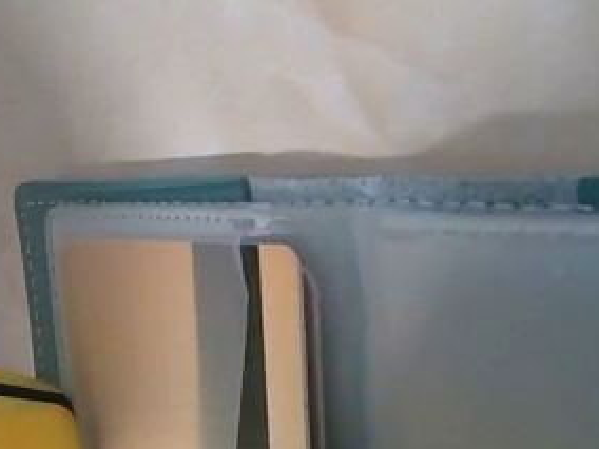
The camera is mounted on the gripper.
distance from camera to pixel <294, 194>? Pixel <294, 194> sits about 10.0 cm away.
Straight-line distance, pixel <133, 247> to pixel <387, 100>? 4.9 cm or so.
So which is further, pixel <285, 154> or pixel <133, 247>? pixel <133, 247>
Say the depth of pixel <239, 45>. Approximately 10.3 cm.
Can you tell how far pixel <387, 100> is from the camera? 8.9 cm or so.
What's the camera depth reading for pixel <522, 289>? Pixel <522, 289> sits about 8.0 cm away.
